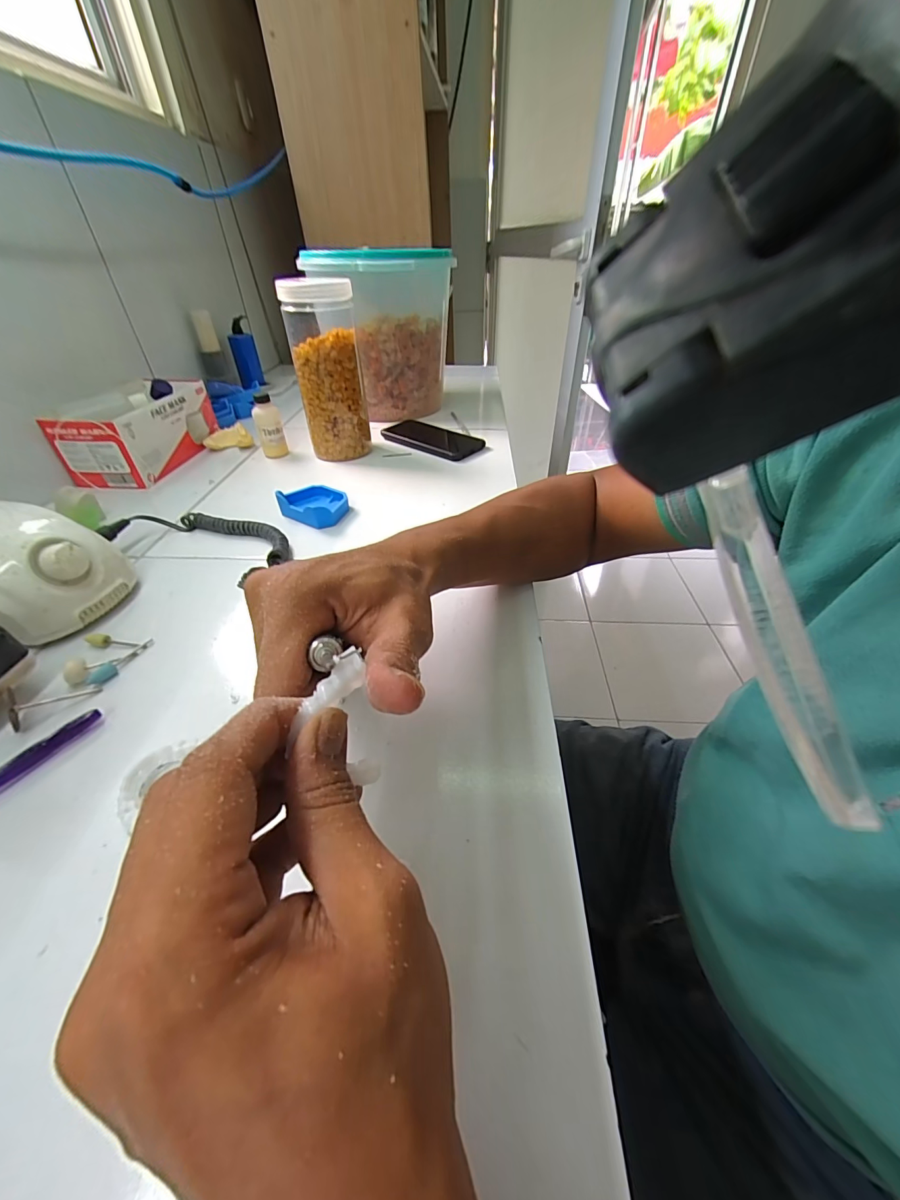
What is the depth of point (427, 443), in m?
0.66
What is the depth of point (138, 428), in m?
0.56
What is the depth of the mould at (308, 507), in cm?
49.0
